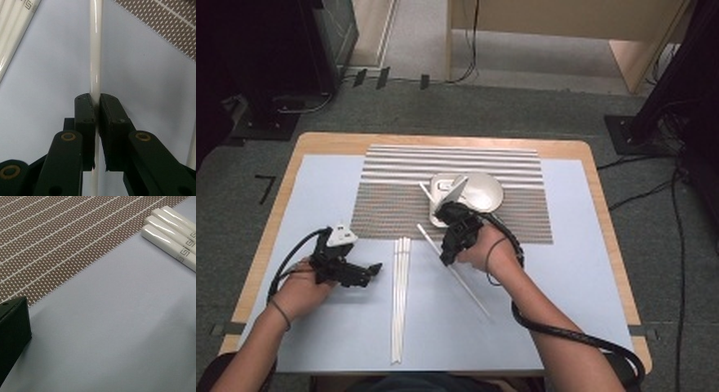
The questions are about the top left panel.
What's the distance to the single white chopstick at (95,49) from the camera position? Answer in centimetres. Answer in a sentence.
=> Relative to the camera, the single white chopstick at (95,49) sits at a depth of 8.6 centimetres.
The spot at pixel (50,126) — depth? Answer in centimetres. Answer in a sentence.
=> The distance between the lens and the spot at pixel (50,126) is 13.8 centimetres.
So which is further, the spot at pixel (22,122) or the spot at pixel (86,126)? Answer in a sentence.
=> Ranking the spot at pixel (22,122) and the spot at pixel (86,126) by depth, the farther comes out as the spot at pixel (22,122).
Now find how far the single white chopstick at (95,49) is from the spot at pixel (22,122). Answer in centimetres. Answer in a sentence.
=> The spot at pixel (22,122) and the single white chopstick at (95,49) are 9.6 centimetres apart.
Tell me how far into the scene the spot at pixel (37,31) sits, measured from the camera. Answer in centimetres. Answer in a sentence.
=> The range from the camera to the spot at pixel (37,31) is 12.3 centimetres.
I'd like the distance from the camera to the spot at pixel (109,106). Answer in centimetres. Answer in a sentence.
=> The distance between the camera and the spot at pixel (109,106) comes out to 8.3 centimetres.
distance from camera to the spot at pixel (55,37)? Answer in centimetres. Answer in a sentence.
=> In camera coordinates, the spot at pixel (55,37) has a depth of 12.1 centimetres.
